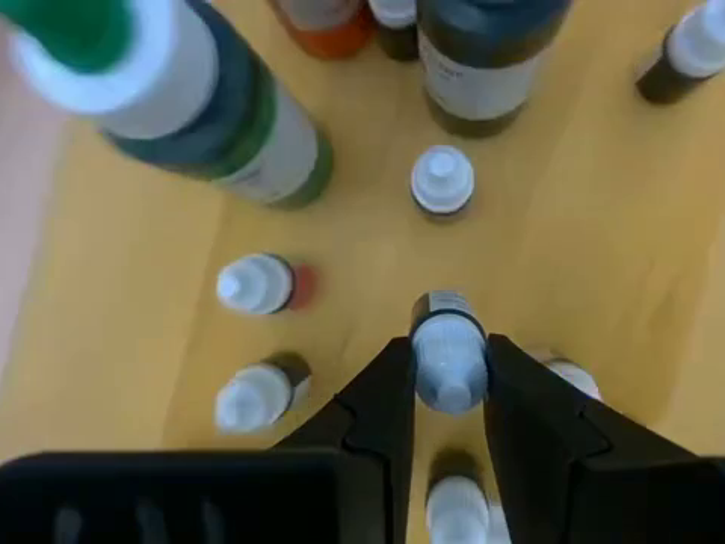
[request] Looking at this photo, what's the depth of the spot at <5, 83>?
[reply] 7.6 inches.
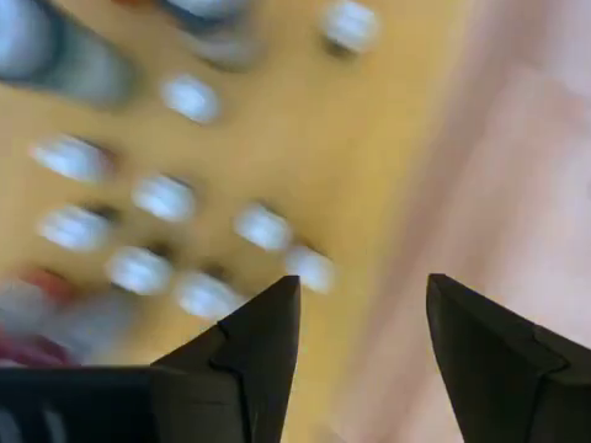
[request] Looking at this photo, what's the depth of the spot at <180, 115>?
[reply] 8.5 inches.
